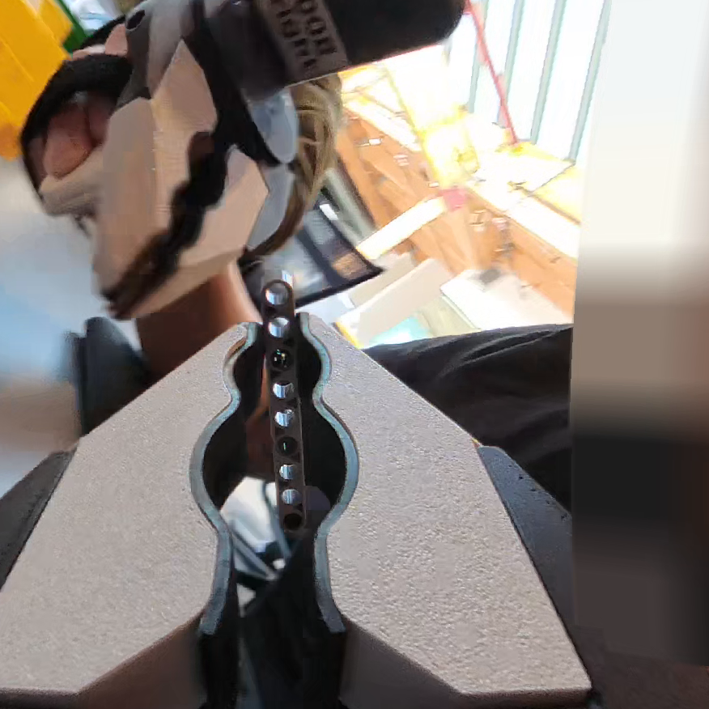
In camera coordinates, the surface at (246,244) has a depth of 234 millimetres.
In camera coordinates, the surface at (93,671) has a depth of 62 millimetres.
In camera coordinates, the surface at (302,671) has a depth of 344 millimetres.
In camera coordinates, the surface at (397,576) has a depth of 76 millimetres.
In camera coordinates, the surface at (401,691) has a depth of 66 millimetres.
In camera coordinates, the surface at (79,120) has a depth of 216 millimetres.
